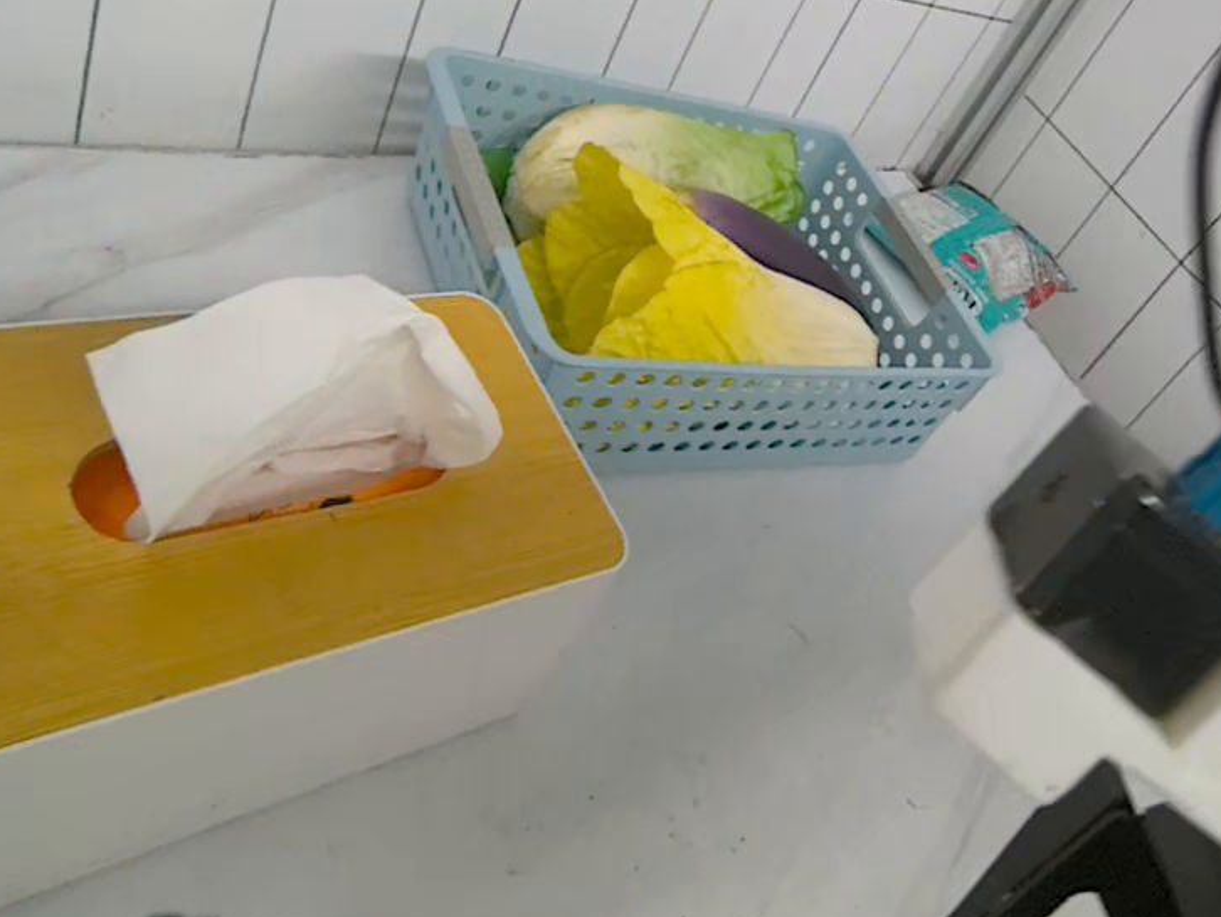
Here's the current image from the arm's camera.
can you tell me if the box located at 101,695 is down or up from the white tissue paper located at 315,386 in the picture? down
the move from the box located at 101,695 to the light blue basket located at 651,414 in camera left/right, up/down, forward/back? Report lengths in inches. 4.8 to the right, 1.8 up, 9.4 forward
From the camera's view, does the white tissue paper located at 315,386 sit to the right or to the left of the box located at 101,695? right
To be at the light blue basket located at 651,414, must the white tissue paper located at 315,386 go farther from the camera or closer to it? farther
Is the white tissue paper located at 315,386 over 1.3 inches wide? True or false? True
